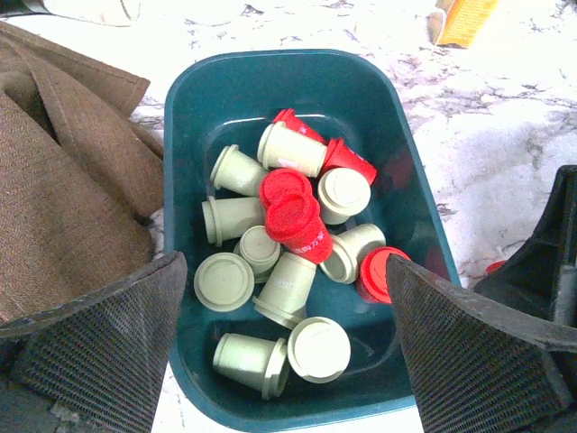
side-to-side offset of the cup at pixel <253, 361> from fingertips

left by 1.4 cm

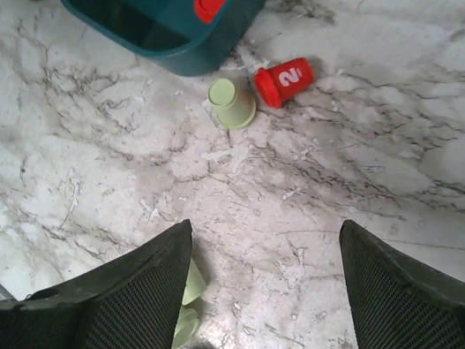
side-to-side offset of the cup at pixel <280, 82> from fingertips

right by 1.3 cm

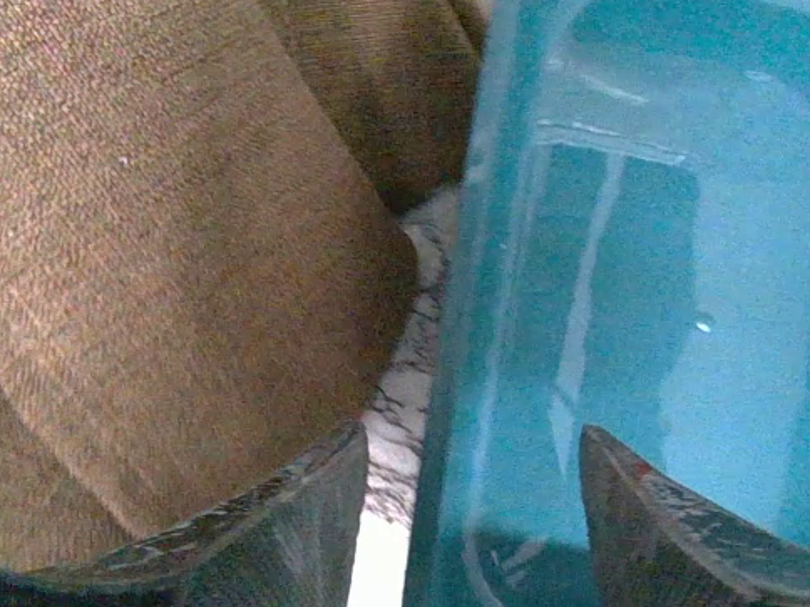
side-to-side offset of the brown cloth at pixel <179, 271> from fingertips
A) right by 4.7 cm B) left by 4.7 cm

B

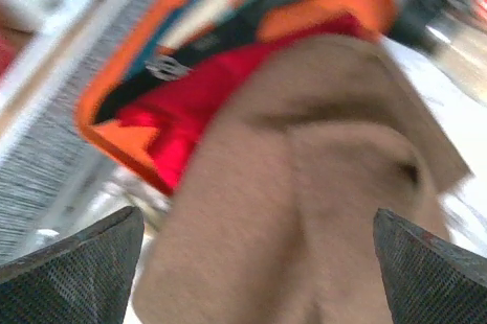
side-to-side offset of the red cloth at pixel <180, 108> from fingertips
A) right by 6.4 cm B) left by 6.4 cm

B

